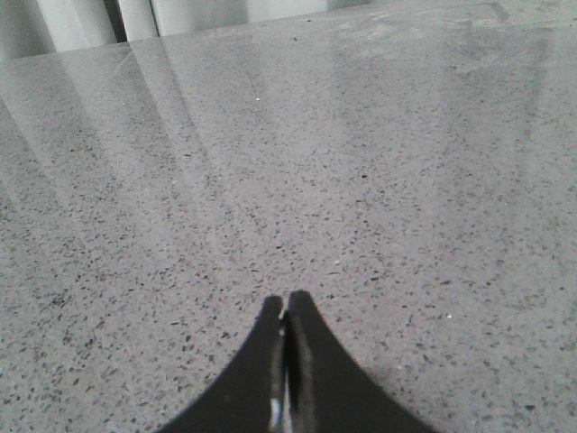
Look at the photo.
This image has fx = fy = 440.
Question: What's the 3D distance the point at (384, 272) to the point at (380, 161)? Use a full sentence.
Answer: The distance separating the point at (384, 272) and the point at (380, 161) is roughly 9.3 cm.

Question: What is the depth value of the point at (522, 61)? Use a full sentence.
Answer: The distance between the lens and the point at (522, 61) is 35.7 cm.

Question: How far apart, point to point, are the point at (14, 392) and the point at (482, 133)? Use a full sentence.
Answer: The distance from the point at (14, 392) to the point at (482, 133) is 27.2 cm.

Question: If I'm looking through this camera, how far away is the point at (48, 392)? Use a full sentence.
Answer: The estimated depth of the point at (48, 392) from the camera is 16.6 cm.

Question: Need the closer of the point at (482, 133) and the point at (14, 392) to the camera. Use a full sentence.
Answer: Of the point at (482, 133) and the point at (14, 392), the one in front from the camera's view is the point at (14, 392).

